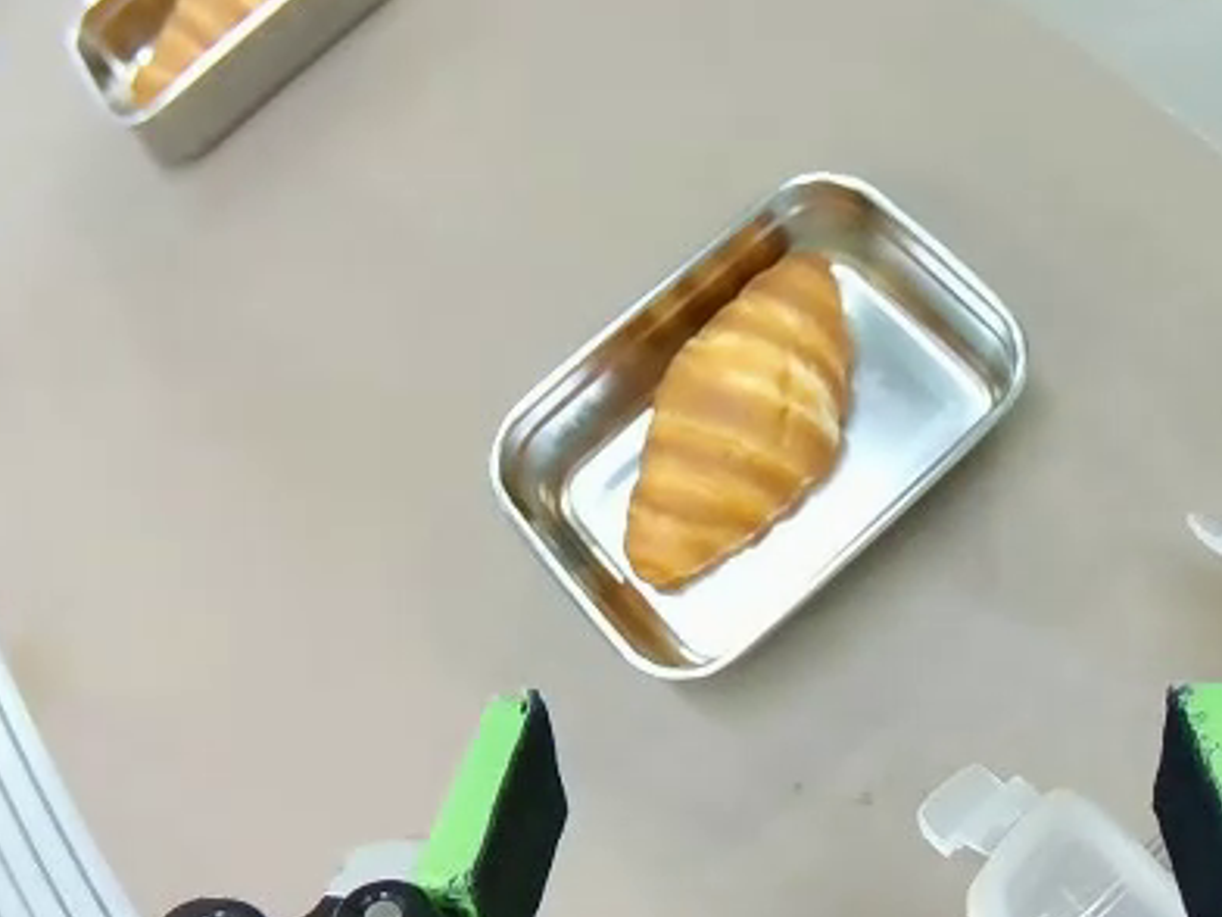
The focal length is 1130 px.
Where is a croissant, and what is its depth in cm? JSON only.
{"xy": [755, 394], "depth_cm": 41.8}
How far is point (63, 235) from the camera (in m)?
0.55
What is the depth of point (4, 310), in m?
0.54
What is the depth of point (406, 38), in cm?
56.1
